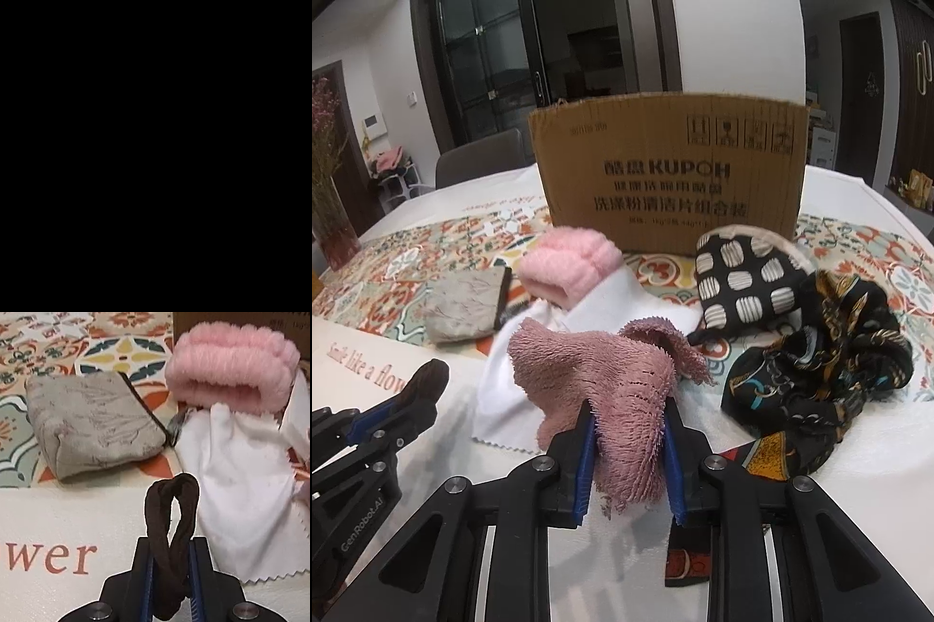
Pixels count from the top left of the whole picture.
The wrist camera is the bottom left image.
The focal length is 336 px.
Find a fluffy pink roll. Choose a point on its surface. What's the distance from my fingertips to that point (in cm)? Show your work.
Where the fingertips would meet: at (170, 549), depth ≈ 13.1 cm
Fluffy pink roll: at (229, 373), depth ≈ 20.8 cm
Ahead = object depth - fingertip depth = 20.8 - 13.1 = 7.7 cm
Right of the fingertips ≈ 3.8 cm
Down from the fingertips ≈ -9.2 cm
Straight-line distance = √(ahead² + right² + down²) = √(7.7² + 3.8² + (-9.2)²) = 12.6 cm
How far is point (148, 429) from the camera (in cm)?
21.0
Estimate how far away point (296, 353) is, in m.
0.216
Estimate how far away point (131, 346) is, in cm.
30.8
